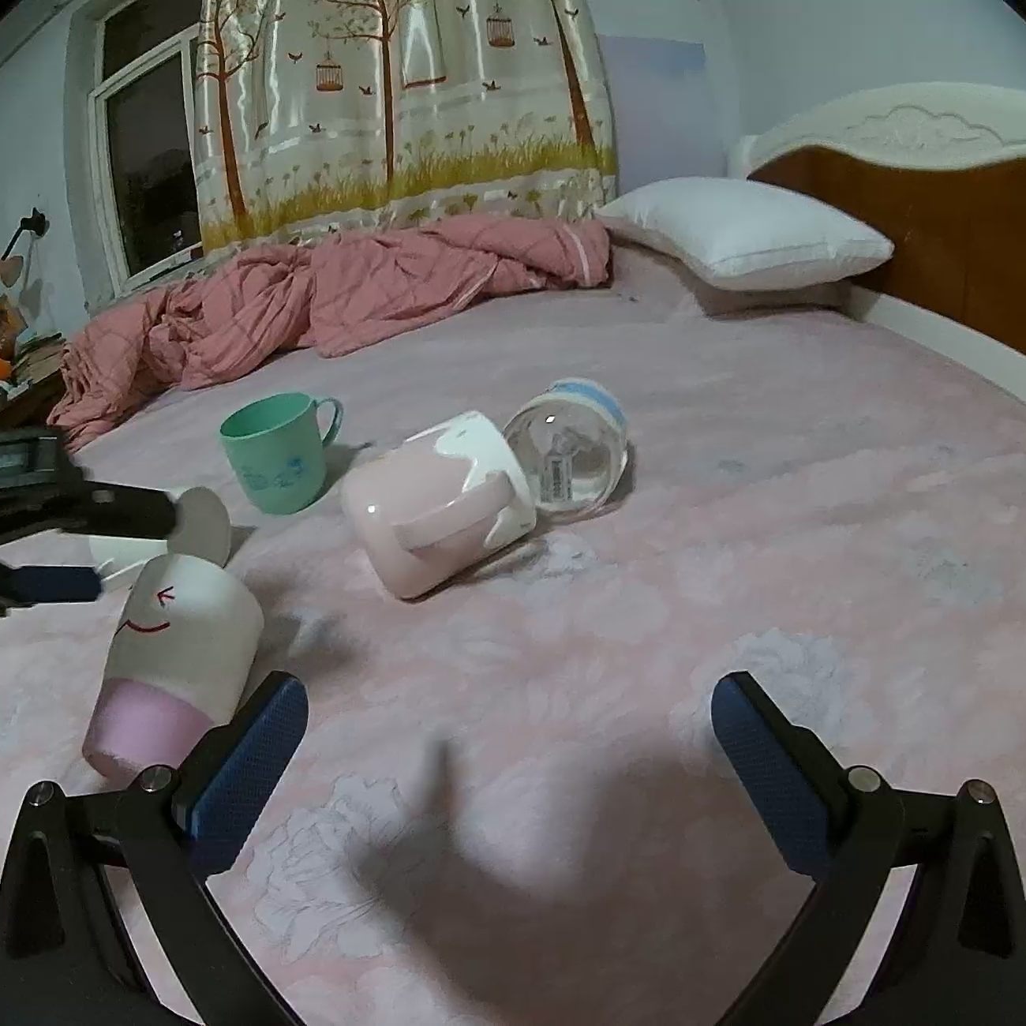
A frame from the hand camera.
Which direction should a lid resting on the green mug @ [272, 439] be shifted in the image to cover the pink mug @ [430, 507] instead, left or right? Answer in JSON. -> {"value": "right"}
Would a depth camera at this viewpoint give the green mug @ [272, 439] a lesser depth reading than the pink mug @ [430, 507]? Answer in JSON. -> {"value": "no"}
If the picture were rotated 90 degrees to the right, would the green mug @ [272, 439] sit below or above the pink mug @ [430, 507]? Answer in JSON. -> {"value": "above"}
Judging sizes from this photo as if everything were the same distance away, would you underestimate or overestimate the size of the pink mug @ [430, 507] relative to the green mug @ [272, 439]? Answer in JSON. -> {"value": "overestimate"}
